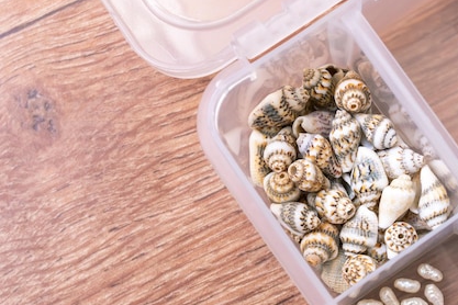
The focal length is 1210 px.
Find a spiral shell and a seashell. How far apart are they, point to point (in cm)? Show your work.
Spiral shell: pixel (345, 138), depth ≈ 27.4 cm
Seashell: pixel (433, 199), depth ≈ 27.0 cm
Offset in the image plane ≈ 2.4 cm
Depth offset = 27.4 - 27.0 = 0.4 cm
Distance = √(offset in the image plane² + depth offset²) = √(2.4² + 0.4²) = 2.4 cm
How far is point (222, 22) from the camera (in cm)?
28.5
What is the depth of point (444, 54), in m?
0.295
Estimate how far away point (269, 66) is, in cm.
27.7
